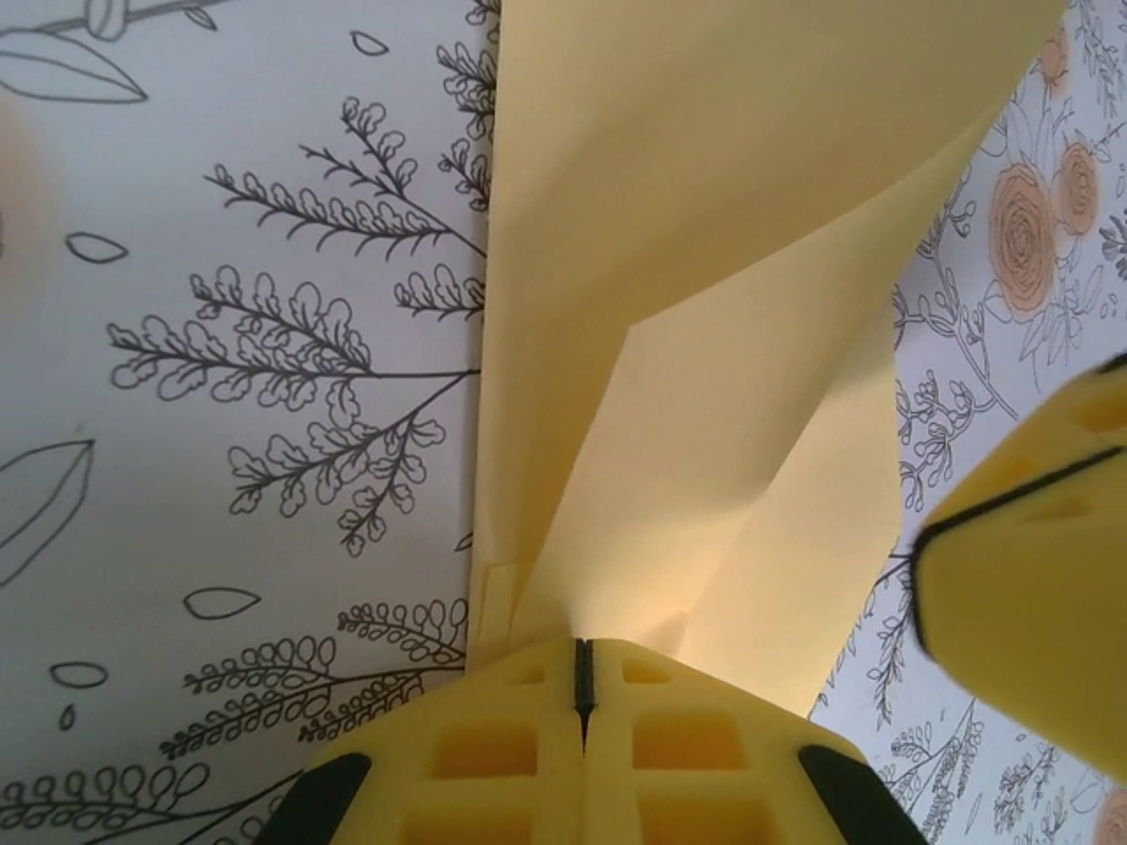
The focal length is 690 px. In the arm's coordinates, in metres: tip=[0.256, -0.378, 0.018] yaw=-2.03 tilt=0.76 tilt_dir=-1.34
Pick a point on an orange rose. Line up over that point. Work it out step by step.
Orange rose: pixel (1023, 256)
Spot straight below the gripper: (568, 667)
Gap right in the image ≈ 0.145 m
Gap up in the image ≈ 0.076 m
Image right, in the arm's axes = (cos(yaw), sin(yaw)) = (cos(-2.03), sin(-2.03)) = (-0.443, -0.896)
Image up, in the arm's axes = (-sin(yaw), cos(yaw)) = (0.896, -0.443)
Move = gap right × image right + gap up × image up = 0.145 × (-0.443, -0.896) + 0.076 × (0.896, -0.443) = (0.004, -0.164) m
Goal = tip + move = (0.256, -0.378) + (0.004, -0.164) = (0.260, -0.542) m
Distance to move = √(0.004² + (-0.164)²) = 0.164 m
Lined up already (within 0.02 m)? 0.164 ≥ 0.02, so no
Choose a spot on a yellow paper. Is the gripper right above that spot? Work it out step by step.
Yellow paper: pixel (722, 171)
Spot straight below the gripper: (568, 667)
Gap right in the image ≈ 0.028 m
Gap up in the image ≈ 0.074 m
Image right, in the arm's axes = (cos(yaw), sin(yaw)) = (cos(-2.03), sin(-2.03)) = (-0.443, -0.896)
Image up, in the arm's axes = (-sin(yaw), cos(yaw)) = (0.896, -0.443)
Move = gap right × image right + gap up × image up = 0.028 × (-0.443, -0.896) + 0.074 × (0.896, -0.443) = (0.054, -0.058) m
Goal = tip + move = (0.256, -0.378) + (0.054, -0.058) = (0.310, -0.436) m
Distance to move = √(0.054² + (-0.058)²) = 0.079 m
Lined up (within 0.02 m)? 0.079 ≥ 0.02, so no
